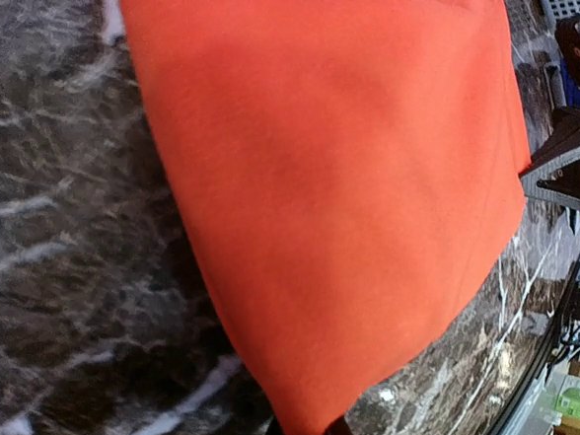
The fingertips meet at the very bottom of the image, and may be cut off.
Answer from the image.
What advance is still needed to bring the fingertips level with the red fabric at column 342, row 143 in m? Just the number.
0.032
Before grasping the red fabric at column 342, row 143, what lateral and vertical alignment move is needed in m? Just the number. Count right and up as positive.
(0.009, 0.074)
